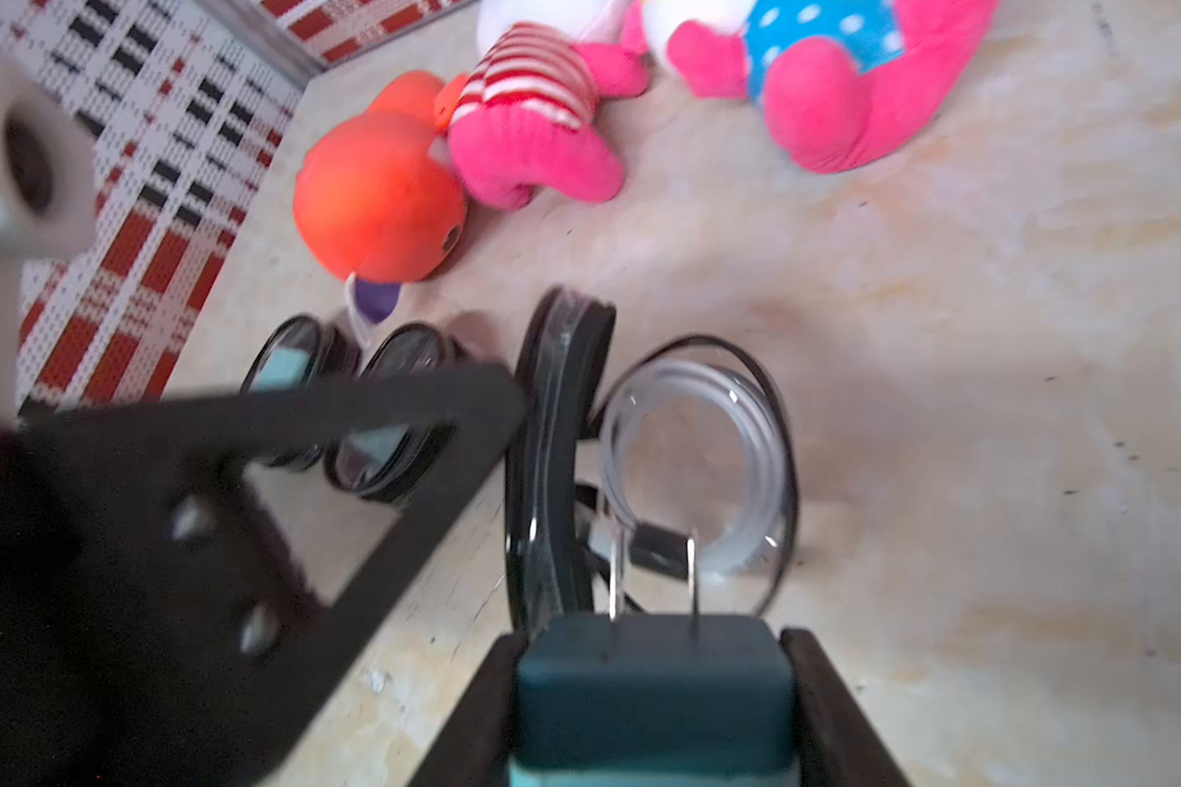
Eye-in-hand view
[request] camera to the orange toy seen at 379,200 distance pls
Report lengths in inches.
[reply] I'd say 13.1 inches.
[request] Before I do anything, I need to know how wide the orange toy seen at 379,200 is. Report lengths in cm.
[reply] Roughly 9.7 centimetres.
